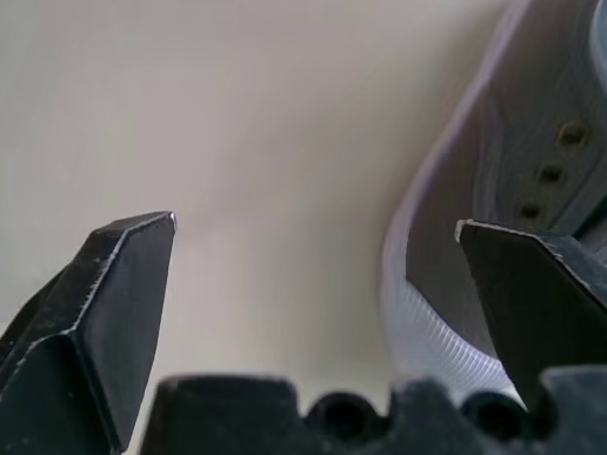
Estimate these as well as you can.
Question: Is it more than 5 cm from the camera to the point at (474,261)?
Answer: Yep.

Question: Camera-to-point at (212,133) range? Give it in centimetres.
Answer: 15.3 cm.

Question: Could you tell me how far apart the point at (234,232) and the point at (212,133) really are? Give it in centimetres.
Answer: 3.4 cm.

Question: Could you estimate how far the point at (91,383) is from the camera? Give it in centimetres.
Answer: 6.2 cm.

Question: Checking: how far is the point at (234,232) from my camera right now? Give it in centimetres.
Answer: 15.9 cm.

